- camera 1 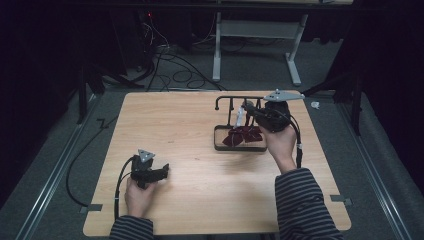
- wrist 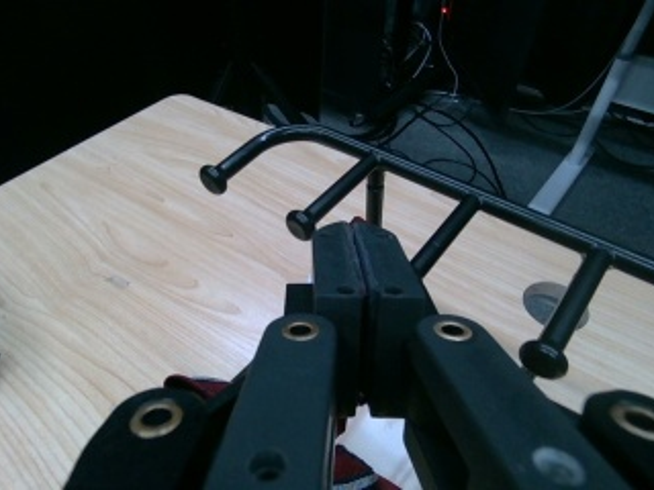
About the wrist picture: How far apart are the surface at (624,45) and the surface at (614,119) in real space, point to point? 57.7 centimetres or so.
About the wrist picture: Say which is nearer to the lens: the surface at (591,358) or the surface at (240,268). The surface at (591,358) is the nearer one.
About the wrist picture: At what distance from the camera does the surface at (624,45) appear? That's 120.6 centimetres.
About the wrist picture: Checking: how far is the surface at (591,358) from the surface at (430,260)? It comes to 26.0 centimetres.
